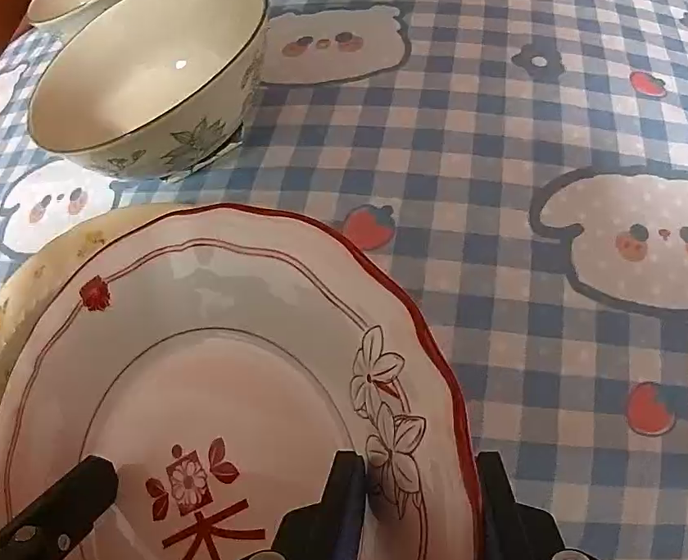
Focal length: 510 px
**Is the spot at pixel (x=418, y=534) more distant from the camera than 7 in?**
No.

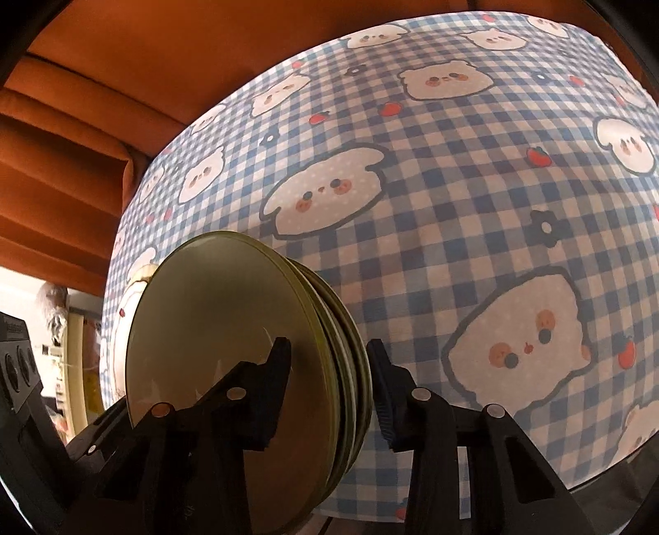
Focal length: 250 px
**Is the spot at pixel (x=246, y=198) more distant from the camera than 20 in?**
No.

